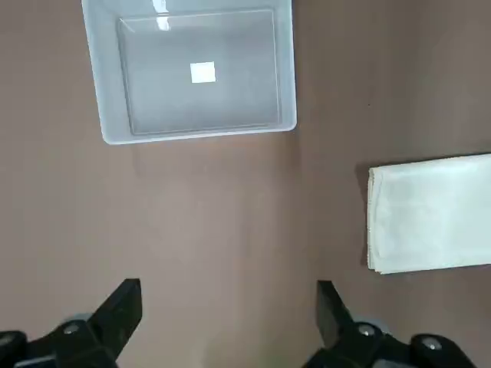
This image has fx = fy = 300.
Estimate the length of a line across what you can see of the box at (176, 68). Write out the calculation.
Real span ≈ 32.4 cm
Edges: (94, 72), (294, 63)
Apparent span = √((294 − 94)² + (72 − 63)²) = 200 px
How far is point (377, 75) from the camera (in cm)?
57.8
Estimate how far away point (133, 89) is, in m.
0.574
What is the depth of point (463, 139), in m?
0.605
